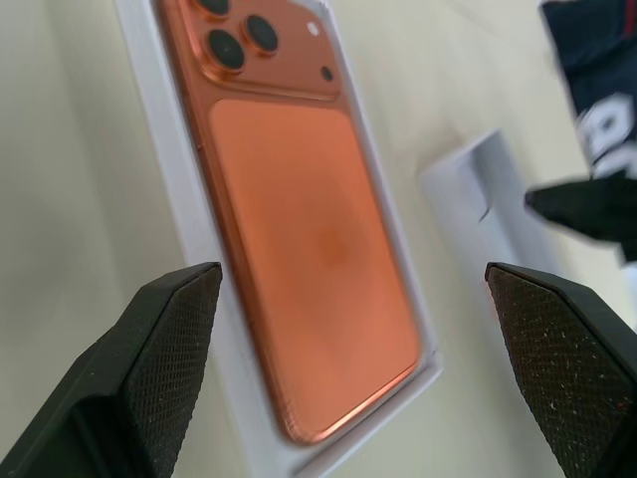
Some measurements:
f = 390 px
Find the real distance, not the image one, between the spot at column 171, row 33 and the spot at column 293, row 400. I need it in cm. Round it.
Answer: 11 cm
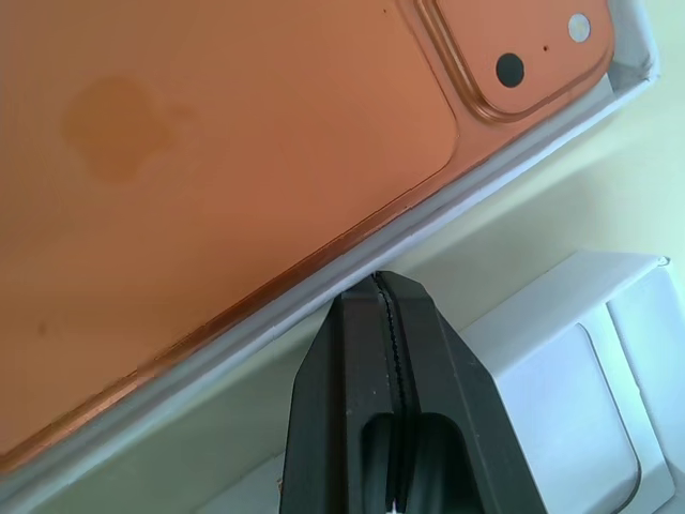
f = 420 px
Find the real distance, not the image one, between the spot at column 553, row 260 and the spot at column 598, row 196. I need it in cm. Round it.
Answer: 2 cm
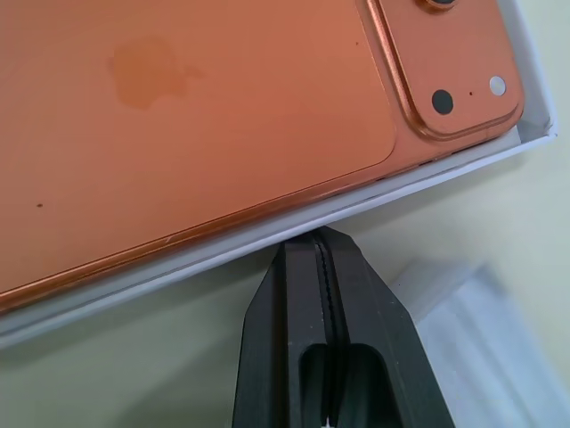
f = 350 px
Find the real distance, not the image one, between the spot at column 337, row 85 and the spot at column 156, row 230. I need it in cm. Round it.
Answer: 5 cm
